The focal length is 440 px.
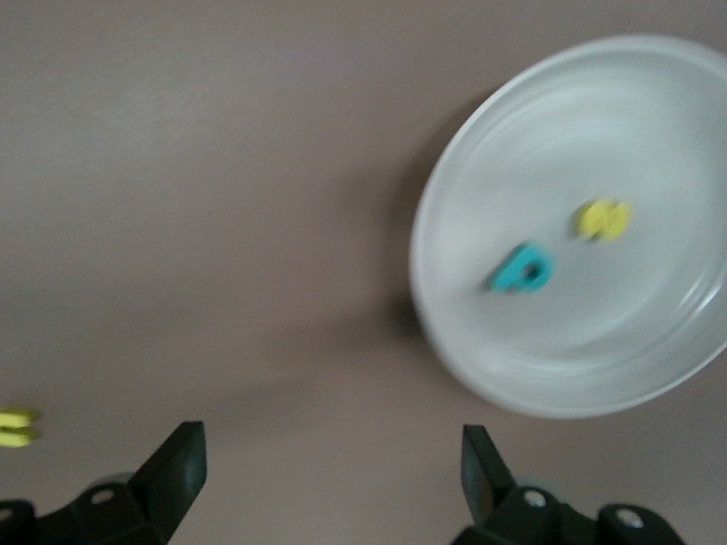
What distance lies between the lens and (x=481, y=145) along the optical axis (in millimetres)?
224

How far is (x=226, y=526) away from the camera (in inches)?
12.03

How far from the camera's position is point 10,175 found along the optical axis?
23.1cm

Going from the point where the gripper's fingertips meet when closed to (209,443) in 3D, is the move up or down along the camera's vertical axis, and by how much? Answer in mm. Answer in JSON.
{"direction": "down", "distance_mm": 51}

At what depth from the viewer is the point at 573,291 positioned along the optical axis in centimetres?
25.6

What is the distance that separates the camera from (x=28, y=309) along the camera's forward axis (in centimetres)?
25.3

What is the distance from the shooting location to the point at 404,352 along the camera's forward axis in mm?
269

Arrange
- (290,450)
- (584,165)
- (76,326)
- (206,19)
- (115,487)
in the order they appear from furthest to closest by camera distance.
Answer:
(290,450) → (76,326) → (584,165) → (206,19) → (115,487)

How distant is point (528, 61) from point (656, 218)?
0.113 meters

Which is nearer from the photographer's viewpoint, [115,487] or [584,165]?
[115,487]

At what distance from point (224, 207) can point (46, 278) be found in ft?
0.369

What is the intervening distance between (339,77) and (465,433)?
17.7 cm

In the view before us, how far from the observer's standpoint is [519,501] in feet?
0.340

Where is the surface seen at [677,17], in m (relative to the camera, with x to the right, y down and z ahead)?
(0.156, -0.129, 0.219)

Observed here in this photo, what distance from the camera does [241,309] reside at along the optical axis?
0.845 feet

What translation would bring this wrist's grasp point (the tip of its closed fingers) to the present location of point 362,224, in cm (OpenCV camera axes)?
(0.9, -8.8, 8.0)

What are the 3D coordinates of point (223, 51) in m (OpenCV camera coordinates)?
(-0.071, -0.111, 0.217)

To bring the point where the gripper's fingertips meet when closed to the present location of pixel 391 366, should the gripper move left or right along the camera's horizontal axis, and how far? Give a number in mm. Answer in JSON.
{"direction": "right", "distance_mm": 26}

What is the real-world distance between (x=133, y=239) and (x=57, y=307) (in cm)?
6.4

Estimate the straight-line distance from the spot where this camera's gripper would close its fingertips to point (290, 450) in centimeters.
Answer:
14.2

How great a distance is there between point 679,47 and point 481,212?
11.7 cm

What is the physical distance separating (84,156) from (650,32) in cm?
29.9

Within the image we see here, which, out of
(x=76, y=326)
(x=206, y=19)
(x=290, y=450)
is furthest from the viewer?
(x=290, y=450)

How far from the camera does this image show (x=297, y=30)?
0.215 metres

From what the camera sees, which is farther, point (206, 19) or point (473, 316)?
point (473, 316)

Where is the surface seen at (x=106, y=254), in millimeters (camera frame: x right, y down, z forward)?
(-146, -11, 245)

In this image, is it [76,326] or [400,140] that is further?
[76,326]
